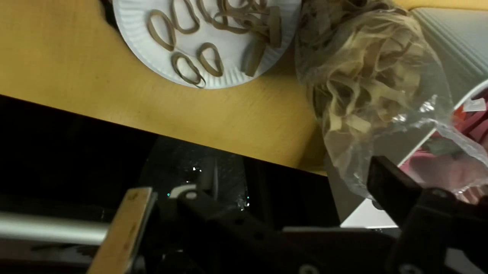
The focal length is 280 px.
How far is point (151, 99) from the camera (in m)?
0.456
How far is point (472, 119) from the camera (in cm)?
50.9
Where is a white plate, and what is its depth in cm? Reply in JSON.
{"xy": [222, 37], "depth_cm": 37.8}
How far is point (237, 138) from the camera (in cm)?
55.3
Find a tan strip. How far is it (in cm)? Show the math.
Pixel: (154, 12)
Edge pixels: (153, 39), (171, 21)
Size in the image = √((171 - 153)² + (39 - 21)²) = 25 px
True size ≈ 3.3 cm
Distance = focal length × true size / size in the image = 280 × 3.3 / 25 = 37.0 cm
